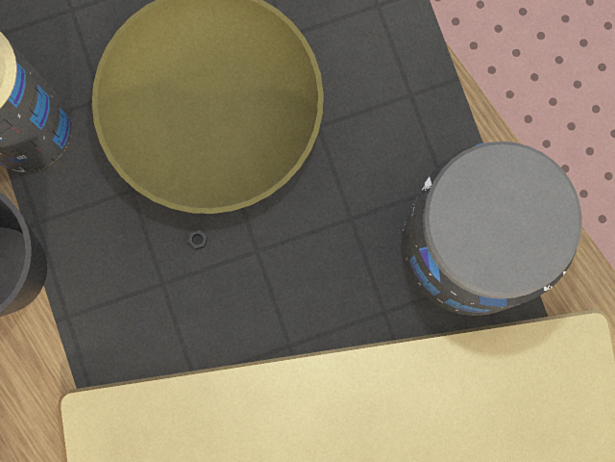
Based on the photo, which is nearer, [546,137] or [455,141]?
[455,141]

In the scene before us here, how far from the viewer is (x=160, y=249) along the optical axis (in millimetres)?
664

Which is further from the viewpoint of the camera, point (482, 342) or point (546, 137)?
point (546, 137)

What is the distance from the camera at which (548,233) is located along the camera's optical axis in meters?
0.552

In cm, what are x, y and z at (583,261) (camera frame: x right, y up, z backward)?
(16.1, -1.8, -66.2)

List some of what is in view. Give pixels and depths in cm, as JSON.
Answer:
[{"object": "jar", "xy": [491, 228], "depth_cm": 55.2}]

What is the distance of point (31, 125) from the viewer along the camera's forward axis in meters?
0.592

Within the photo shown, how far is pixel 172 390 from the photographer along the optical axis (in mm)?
642

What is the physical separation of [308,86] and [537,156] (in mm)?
154

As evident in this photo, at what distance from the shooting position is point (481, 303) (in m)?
0.567

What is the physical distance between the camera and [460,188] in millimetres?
555

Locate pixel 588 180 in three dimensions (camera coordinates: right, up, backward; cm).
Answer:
(38.1, 6.8, -154.1)

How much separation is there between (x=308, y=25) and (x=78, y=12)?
0.455 ft

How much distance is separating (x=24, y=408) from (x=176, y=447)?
92 mm

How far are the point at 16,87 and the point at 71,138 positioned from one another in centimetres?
12.5

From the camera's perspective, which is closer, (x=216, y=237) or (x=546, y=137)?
(x=216, y=237)

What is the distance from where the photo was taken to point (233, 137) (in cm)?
66.8

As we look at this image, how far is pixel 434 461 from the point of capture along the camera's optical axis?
63.6 centimetres
